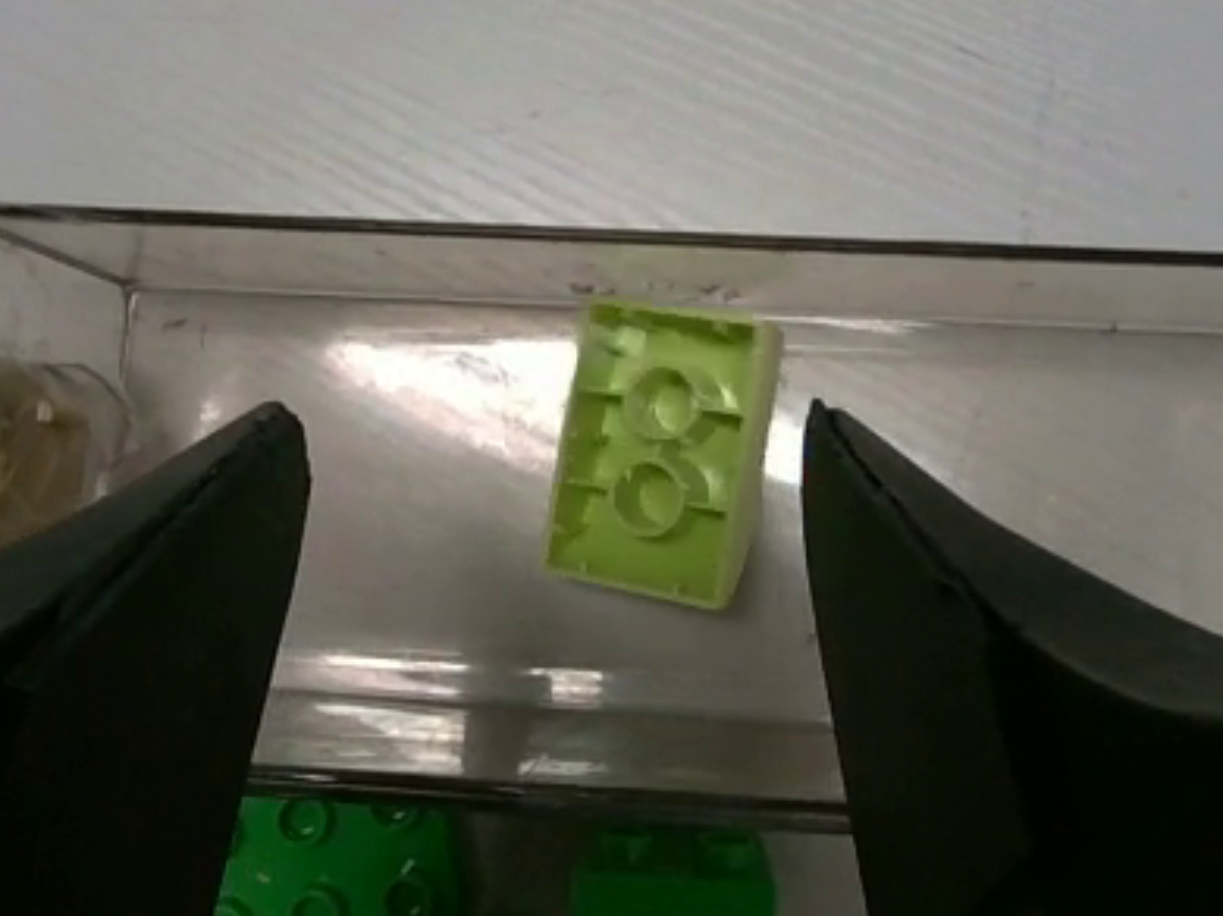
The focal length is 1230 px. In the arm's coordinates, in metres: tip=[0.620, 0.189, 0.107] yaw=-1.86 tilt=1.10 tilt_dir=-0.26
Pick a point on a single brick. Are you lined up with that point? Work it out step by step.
Single brick: pixel (666, 459)
Spot straight below the gripper: (584, 472)
Gap right in the image ≈ 0.014 m
Gap up in the image ≈ 0.002 m
Image right, in the arm's axes = (cos(yaw), sin(yaw)) = (cos(-1.86), sin(-1.86)) = (-0.285, -0.958)
Image up, in the arm's axes = (-sin(yaw), cos(yaw)) = (0.958, -0.285)
Move = gap right × image right + gap up × image up = 0.014 × (-0.285, -0.958) + 0.002 × (0.958, -0.285) = (-0.002, -0.014) m
Target = tip + move = (0.620, 0.189) + (-0.002, -0.014) = (0.618, 0.175) m
Distance to move = √((-0.002)² + (-0.014)²) = 0.014 m
Lined up (within 0.02 m)? 0.014 < 0.02, so yes
